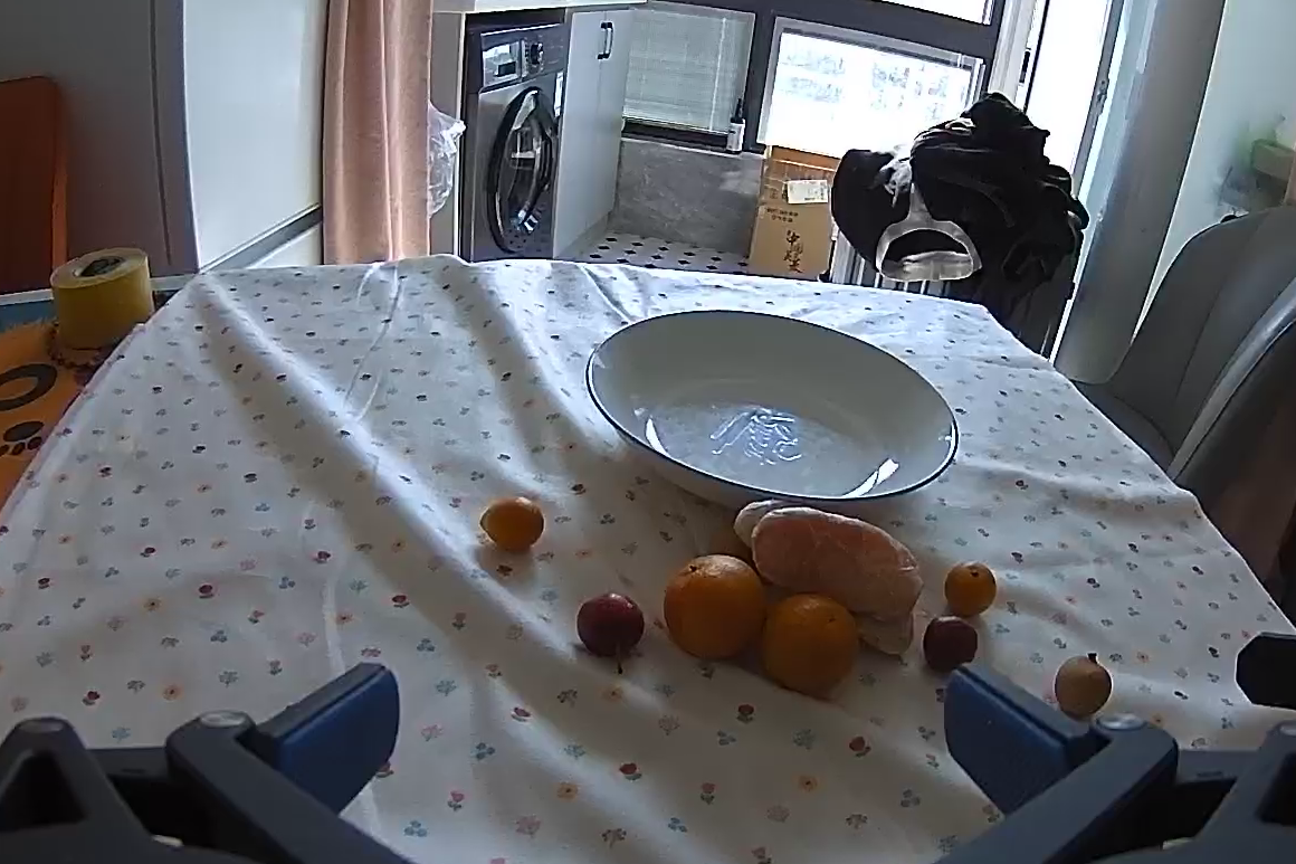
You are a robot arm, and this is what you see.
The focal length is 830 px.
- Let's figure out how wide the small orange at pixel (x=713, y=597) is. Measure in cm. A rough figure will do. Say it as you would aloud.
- four centimetres
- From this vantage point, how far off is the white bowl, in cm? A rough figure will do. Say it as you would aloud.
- fifty centimetres
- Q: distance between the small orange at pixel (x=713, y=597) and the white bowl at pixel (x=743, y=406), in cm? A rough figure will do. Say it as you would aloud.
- twenty centimetres
